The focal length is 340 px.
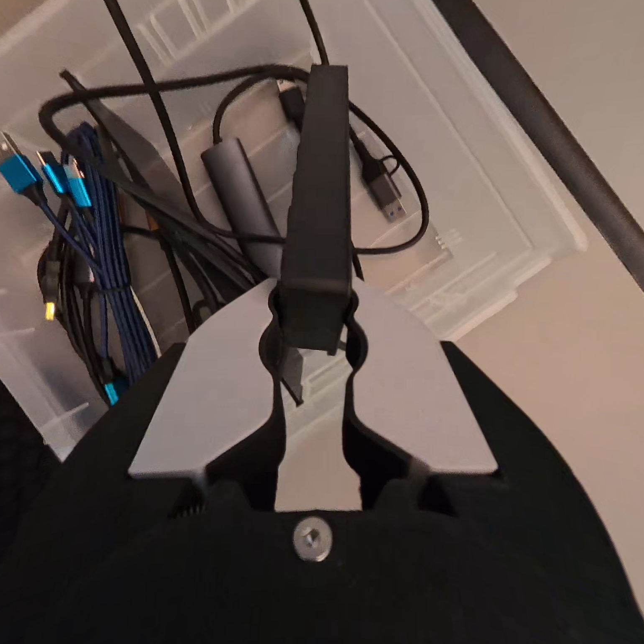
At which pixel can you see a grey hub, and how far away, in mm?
(239, 197), 220 mm

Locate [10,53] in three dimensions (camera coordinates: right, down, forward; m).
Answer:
(-0.133, -0.114, 0.135)

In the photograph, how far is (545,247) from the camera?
0.153 m

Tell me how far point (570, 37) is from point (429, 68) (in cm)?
16.5

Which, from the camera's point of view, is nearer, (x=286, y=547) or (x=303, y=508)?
(x=286, y=547)

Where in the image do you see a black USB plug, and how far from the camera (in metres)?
(385, 190), 0.224 metres

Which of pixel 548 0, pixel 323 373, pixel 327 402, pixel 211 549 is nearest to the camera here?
pixel 211 549

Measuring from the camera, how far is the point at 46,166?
6.72 inches

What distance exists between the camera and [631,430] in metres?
0.252

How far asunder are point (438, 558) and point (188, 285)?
222 millimetres

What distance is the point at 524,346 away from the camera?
0.247 metres

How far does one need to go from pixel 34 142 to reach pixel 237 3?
13.3 cm

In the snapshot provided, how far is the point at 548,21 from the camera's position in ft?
0.726

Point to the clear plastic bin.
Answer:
(477,171)

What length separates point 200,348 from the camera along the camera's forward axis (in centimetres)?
9.3

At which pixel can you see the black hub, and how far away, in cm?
[318,201], 12.1 cm

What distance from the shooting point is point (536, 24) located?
22.2 cm

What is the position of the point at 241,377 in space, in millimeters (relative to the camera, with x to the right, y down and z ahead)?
(-20, 14, 84)

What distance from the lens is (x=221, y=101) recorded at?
0.228 meters

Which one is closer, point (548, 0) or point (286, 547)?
point (286, 547)

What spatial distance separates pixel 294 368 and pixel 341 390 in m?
0.028
